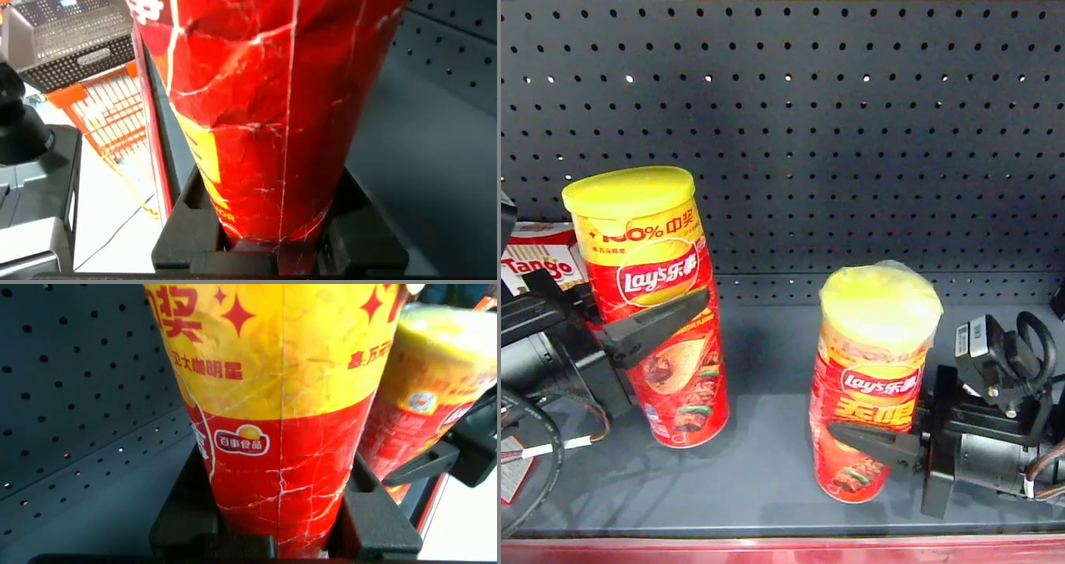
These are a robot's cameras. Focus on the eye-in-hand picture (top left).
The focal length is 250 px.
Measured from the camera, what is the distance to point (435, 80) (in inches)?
11.15

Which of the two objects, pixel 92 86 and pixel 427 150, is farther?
pixel 92 86

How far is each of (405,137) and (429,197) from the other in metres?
0.066

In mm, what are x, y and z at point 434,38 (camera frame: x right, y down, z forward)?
(200, -106, 271)

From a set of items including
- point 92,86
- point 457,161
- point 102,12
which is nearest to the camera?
point 457,161

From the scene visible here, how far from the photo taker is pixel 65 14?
3.053 feet

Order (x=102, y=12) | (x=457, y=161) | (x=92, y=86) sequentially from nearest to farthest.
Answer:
1. (x=457, y=161)
2. (x=92, y=86)
3. (x=102, y=12)

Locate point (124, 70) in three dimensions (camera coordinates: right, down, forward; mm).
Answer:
(-319, -178, 676)

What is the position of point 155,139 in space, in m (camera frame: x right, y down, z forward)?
(-0.095, 0.001, 0.271)

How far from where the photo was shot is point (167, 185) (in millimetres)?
228

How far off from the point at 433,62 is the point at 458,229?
0.180 metres

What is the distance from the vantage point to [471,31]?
23.8 centimetres

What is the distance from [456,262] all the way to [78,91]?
740 millimetres

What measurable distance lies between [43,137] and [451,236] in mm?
555

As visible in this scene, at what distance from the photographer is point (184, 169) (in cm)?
24.0

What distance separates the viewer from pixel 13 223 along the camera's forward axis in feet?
1.147

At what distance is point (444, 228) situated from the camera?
0.198m

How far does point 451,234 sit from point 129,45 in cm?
68.7

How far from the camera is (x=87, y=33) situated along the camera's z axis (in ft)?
2.743

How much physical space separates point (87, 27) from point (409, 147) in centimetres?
101.1

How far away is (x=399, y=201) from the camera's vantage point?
0.710ft

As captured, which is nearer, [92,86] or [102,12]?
[92,86]
